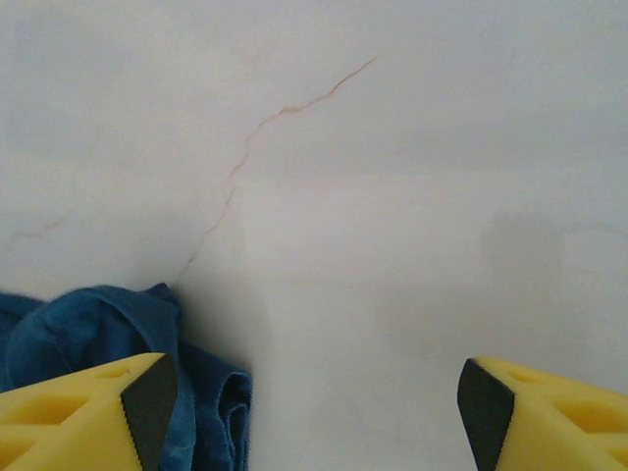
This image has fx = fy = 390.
[INFO] the shirt @ 98,334 lateral position vs fingertips: left: 10.5 cm
